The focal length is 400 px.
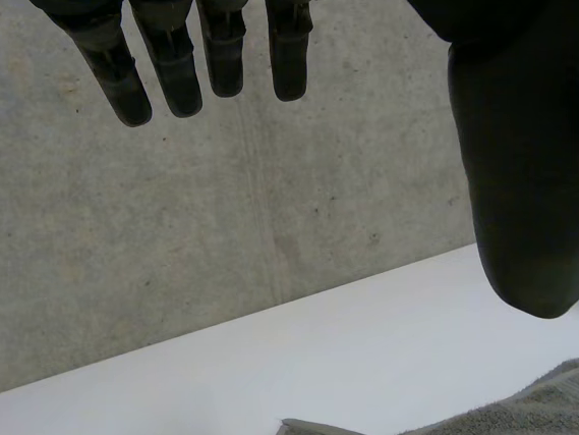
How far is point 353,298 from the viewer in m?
0.694

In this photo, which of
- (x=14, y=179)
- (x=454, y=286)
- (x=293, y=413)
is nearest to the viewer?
(x=293, y=413)

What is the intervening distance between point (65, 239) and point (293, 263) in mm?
365

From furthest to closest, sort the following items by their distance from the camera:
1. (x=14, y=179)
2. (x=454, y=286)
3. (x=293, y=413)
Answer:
1. (x=454, y=286)
2. (x=14, y=179)
3. (x=293, y=413)

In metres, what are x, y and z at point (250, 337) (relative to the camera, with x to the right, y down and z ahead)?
(-0.059, 0.186, 0.619)

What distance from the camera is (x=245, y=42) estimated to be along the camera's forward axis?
2.146ft

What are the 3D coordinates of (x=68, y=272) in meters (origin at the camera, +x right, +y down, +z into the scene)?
(-0.326, 0.081, 0.598)

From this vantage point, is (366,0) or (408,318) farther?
(366,0)

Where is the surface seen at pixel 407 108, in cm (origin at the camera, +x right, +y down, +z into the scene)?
(23.2, -21.4, 77.6)

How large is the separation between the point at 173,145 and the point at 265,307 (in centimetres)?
31.7

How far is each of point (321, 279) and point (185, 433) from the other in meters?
0.382

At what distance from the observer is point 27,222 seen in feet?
1.878

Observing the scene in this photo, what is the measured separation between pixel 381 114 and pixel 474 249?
35.1 cm

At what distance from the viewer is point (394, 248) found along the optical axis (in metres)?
0.801

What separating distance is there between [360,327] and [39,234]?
0.484m

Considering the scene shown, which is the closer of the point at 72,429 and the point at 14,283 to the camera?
the point at 72,429

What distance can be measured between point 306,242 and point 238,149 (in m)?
0.207

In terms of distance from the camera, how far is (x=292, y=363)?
52.8 cm

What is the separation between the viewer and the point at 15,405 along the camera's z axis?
1.760ft

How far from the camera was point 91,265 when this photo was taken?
0.608 m

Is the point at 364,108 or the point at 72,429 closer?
the point at 72,429

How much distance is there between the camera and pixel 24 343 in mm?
588

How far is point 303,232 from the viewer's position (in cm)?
72.7
